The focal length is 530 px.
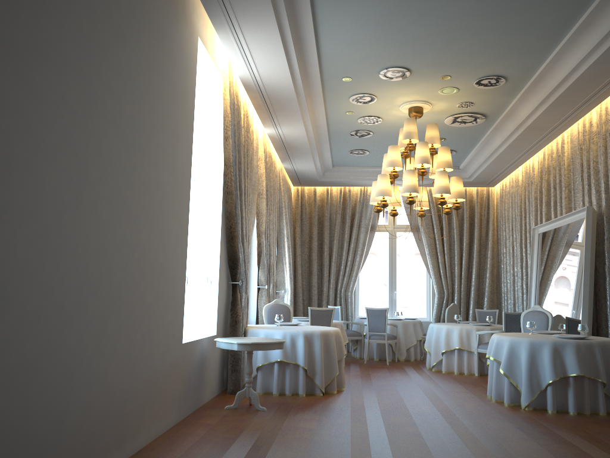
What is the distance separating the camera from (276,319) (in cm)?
772

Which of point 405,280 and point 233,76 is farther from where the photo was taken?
point 405,280

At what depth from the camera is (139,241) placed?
4.23 metres

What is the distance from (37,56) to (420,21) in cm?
430

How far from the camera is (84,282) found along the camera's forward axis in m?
3.35

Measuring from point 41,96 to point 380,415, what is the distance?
457 centimetres

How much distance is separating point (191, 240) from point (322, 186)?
7.01 m

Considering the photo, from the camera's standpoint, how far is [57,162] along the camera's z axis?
9.94 feet

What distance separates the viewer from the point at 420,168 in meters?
7.79

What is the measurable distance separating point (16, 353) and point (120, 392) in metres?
1.34

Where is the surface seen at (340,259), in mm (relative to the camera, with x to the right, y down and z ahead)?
(882, 749, 13152)

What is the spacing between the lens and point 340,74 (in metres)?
7.28

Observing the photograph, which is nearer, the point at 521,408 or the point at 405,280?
the point at 521,408

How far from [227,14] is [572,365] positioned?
5.43 meters

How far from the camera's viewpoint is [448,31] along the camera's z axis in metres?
6.06

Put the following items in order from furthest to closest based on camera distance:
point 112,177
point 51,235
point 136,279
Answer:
point 136,279 → point 112,177 → point 51,235

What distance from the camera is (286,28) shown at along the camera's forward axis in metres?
5.69

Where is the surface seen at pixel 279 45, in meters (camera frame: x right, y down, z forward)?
(-0.29, -2.06, 5.95)

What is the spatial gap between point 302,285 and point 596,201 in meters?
7.22

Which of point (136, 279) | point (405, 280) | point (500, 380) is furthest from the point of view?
point (405, 280)

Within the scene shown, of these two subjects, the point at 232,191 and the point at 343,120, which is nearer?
the point at 232,191

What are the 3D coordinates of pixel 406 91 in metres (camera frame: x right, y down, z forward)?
(1.51, -2.03, 7.83)

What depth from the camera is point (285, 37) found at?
5.86m
